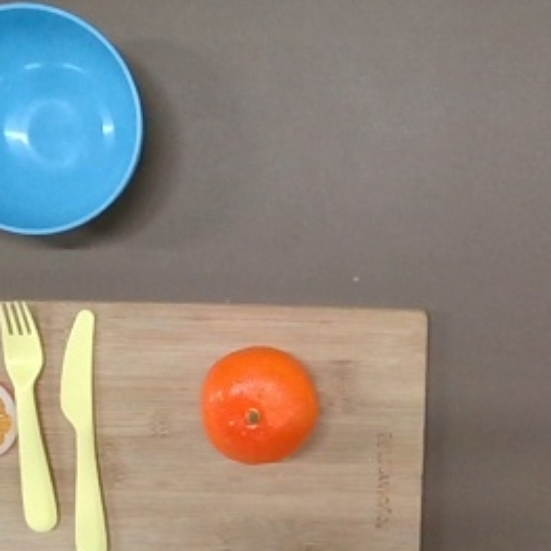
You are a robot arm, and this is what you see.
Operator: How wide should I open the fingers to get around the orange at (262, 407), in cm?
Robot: roughly 7.2 cm
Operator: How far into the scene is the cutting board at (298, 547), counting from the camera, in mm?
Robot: roughly 570 mm
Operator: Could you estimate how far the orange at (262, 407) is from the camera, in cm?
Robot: roughly 49.9 cm
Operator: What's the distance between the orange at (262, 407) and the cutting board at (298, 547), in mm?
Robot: roughly 125 mm
